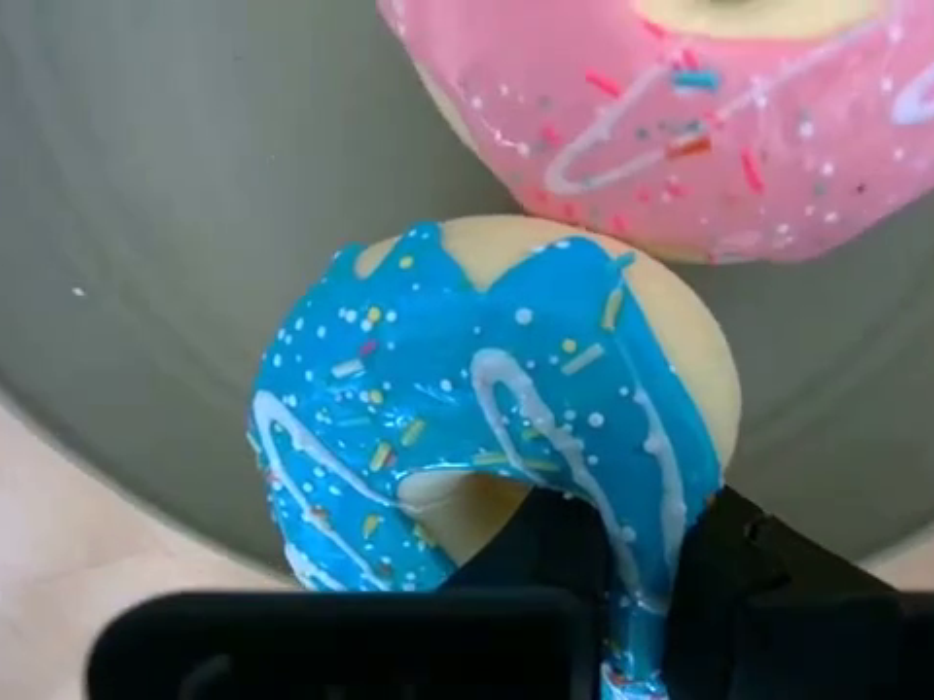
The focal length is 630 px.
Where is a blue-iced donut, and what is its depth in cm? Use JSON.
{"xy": [444, 370], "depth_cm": 7.7}
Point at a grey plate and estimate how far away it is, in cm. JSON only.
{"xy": [179, 139], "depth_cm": 10.6}
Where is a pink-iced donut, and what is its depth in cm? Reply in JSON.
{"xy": [724, 148], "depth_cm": 7.4}
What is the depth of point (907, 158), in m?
0.075
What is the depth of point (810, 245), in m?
0.084
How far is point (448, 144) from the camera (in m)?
0.107
